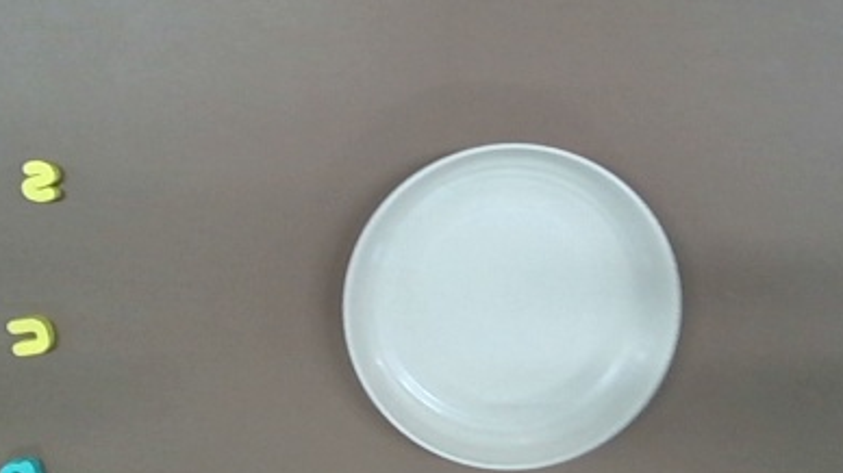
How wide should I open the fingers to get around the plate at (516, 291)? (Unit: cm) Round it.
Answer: 20
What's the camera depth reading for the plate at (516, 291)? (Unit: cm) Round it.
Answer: 51
